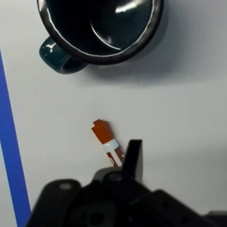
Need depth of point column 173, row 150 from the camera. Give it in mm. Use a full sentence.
From the lens, point column 173, row 150 is about 326 mm away.

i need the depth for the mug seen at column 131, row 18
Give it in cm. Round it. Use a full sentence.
The camera sees the mug seen at column 131, row 18 at a depth of 30 cm.

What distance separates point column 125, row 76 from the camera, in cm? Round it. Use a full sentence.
The z-distance from the camera to point column 125, row 76 is 33 cm.

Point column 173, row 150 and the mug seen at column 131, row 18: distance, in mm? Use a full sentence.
Measured point to point, point column 173, row 150 and the mug seen at column 131, row 18 are 156 mm apart.

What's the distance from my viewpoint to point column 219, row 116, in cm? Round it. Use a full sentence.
From the viewpoint of this photo, point column 219, row 116 is 30 cm away.

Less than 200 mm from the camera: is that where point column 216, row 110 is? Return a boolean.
False

